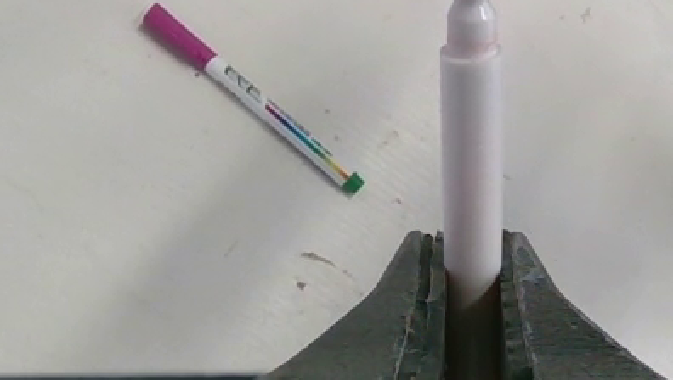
Could you check if the spot at pixel (147, 201) is closer to the camera than 7 inches? Answer in JSON.
=> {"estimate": false}
From the spot at pixel (92, 107), how far is the spot at pixel (179, 19), in inches? Answer in JSON.
=> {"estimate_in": 3}
How far off is the spot at pixel (12, 290) from whoever took this picture, in inches? Answer in JSON.
=> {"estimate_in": 13}
From the camera's point of view, is the spot at pixel (92, 107) more than 30 inches away? Answer in JSON.
=> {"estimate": false}
What's the camera depth reading for the spot at pixel (257, 251), in inches? Answer in JSON.
=> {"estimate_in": 14}
